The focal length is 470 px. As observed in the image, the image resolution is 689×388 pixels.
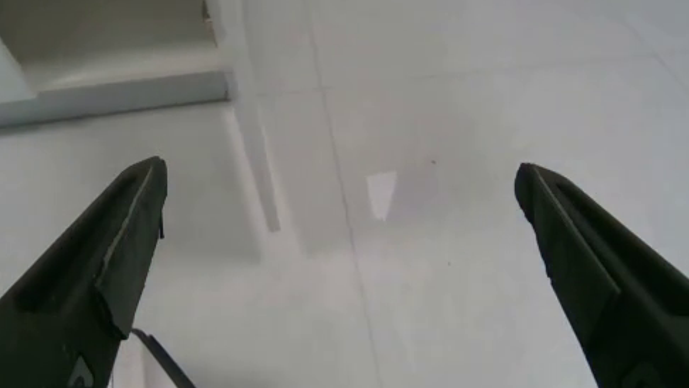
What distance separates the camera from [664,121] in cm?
101.3

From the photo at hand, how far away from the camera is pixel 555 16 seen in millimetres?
1201

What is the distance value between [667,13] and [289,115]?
989 millimetres

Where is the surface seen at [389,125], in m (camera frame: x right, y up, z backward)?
(0.093, 0.144, -0.987)

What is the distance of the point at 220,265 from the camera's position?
2.608 ft

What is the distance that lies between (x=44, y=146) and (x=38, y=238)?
0.230 meters

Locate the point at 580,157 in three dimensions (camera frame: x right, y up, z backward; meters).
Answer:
(0.466, 0.072, -0.954)

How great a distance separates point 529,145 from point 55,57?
3.181 feet

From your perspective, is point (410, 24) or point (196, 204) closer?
point (196, 204)

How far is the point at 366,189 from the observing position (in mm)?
894

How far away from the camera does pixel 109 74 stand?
888 millimetres

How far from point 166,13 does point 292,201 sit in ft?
1.618

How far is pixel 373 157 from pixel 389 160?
3.1 centimetres

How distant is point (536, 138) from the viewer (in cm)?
97.8

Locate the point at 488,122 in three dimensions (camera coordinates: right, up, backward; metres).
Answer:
(0.301, 0.150, -1.000)

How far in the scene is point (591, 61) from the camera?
1109 mm

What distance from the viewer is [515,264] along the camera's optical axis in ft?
2.669

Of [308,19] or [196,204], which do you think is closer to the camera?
[196,204]

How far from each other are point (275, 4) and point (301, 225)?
26.74 inches

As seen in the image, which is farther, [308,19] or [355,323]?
[308,19]

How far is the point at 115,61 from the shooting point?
0.876m
